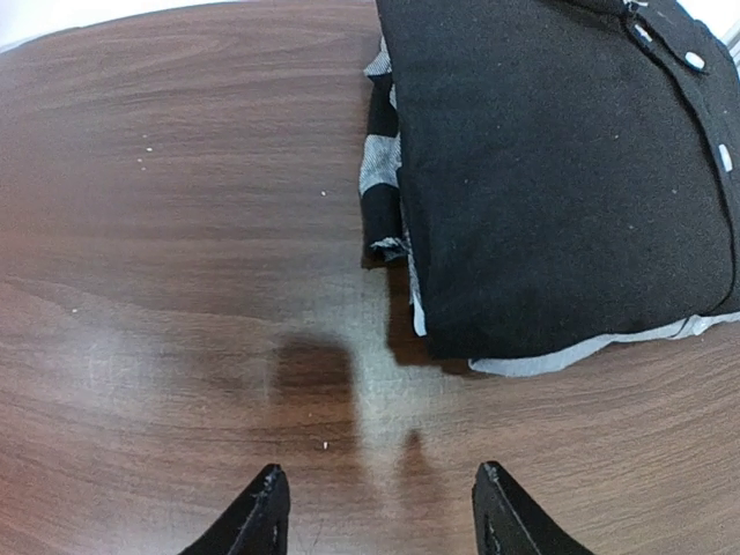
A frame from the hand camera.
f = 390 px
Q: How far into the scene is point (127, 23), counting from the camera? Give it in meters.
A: 0.224 m
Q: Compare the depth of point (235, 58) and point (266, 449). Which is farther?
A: point (235, 58)
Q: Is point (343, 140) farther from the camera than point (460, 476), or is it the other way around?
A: point (343, 140)
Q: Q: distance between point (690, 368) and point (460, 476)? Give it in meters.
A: 0.167 m
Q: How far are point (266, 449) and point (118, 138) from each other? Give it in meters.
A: 0.198 m
